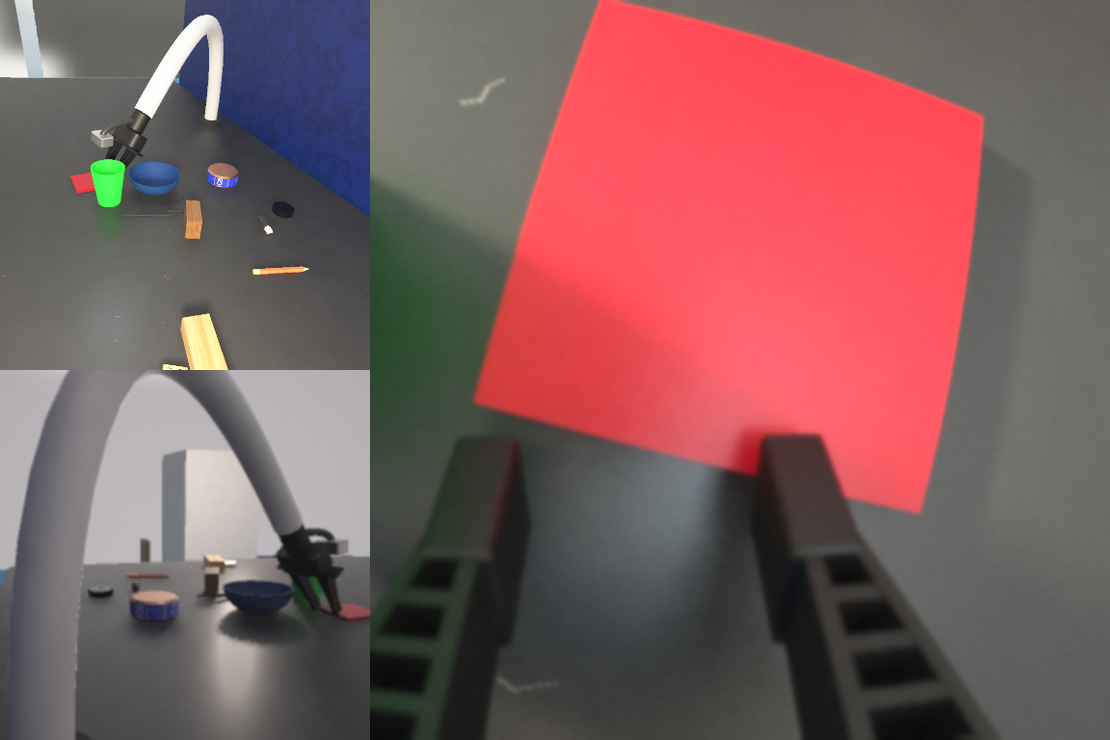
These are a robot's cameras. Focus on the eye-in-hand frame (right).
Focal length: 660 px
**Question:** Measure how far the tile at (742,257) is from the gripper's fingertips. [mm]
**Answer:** 40

